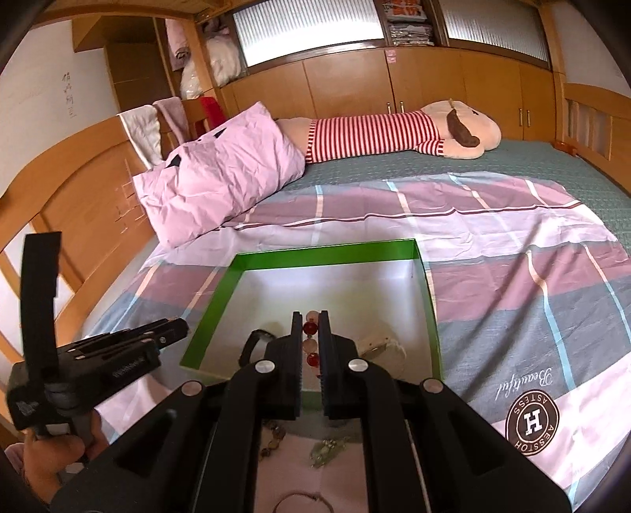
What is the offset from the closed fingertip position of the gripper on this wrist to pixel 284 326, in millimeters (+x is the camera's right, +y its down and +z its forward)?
(-40, 61, 207)

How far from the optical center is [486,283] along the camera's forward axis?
297 millimetres

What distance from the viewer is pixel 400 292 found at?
1.099 feet

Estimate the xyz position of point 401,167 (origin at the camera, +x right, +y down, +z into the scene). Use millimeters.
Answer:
(295, -292, 717)

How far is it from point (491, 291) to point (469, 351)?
11.3cm

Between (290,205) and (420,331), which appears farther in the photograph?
(290,205)

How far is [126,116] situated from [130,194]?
0.267 metres

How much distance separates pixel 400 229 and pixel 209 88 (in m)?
1.153

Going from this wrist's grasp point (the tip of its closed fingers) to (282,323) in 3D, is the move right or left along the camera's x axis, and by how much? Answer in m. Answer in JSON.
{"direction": "left", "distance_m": 0.043}

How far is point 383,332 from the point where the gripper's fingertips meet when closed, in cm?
19.6

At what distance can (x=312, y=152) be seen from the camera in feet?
2.914

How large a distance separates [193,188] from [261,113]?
0.350 m

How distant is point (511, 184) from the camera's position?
47.1 centimetres

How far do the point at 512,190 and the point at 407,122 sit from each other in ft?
1.648

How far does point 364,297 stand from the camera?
1.133ft

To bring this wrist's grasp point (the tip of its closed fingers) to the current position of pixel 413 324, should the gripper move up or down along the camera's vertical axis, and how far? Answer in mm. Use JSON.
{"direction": "down", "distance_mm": 51}

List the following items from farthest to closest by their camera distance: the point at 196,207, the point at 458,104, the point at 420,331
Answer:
the point at 458,104 → the point at 196,207 → the point at 420,331

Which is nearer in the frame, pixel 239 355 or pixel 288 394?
pixel 288 394

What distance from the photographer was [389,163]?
77.1 cm

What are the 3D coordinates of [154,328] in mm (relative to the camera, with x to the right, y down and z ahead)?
(-132, 59, 168)

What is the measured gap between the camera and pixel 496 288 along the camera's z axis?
0.284 metres

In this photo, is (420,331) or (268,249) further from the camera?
(268,249)

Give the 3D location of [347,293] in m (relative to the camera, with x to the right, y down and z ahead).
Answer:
(0.055, 0.053, 0.360)

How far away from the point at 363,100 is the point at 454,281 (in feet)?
3.246

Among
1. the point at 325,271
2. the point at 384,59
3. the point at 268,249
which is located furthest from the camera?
the point at 384,59

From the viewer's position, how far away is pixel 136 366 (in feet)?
0.345

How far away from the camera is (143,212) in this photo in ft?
2.098
